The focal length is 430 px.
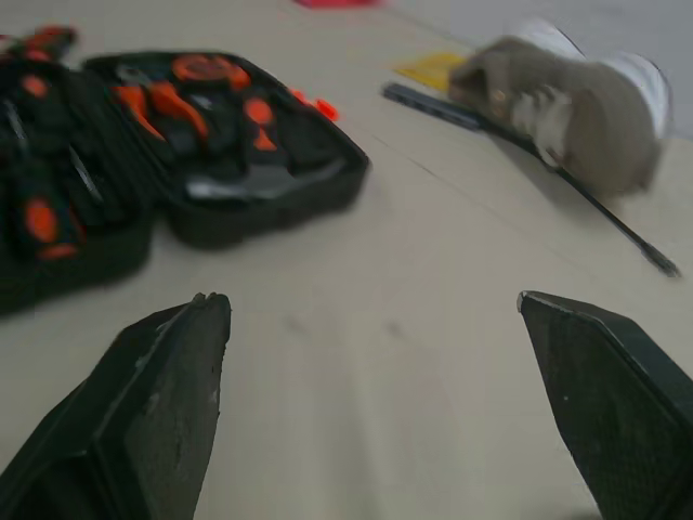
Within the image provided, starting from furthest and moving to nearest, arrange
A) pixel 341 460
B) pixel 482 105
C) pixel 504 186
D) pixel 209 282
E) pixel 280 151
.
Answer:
pixel 482 105, pixel 504 186, pixel 280 151, pixel 209 282, pixel 341 460

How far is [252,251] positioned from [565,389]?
189mm

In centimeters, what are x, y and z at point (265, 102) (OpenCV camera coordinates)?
(-6.4, -12.2, 33.6)

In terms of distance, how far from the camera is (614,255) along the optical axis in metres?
0.30

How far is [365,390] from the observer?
0.616 ft

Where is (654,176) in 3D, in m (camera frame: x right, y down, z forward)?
(0.217, -0.057, 0.298)

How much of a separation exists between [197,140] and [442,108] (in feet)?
0.87

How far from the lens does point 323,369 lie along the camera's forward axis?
0.631ft

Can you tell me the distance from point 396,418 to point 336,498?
0.04 meters

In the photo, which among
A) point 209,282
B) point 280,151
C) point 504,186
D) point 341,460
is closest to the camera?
point 341,460

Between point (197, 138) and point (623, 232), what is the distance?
0.33m

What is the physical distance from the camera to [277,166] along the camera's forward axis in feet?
0.89

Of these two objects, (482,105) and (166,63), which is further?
(482,105)

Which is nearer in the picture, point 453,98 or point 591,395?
point 591,395

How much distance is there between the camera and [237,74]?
1.196 ft

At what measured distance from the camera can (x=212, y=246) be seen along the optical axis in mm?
238

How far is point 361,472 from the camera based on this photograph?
16.1 centimetres

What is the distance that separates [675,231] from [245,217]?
34.1cm

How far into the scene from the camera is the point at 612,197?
14.40 inches

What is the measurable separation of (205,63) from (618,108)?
336 millimetres

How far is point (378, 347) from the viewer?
20.6 centimetres

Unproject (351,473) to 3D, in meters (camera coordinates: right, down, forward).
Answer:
(0.002, 0.082, 0.160)

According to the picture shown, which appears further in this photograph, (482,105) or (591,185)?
(482,105)
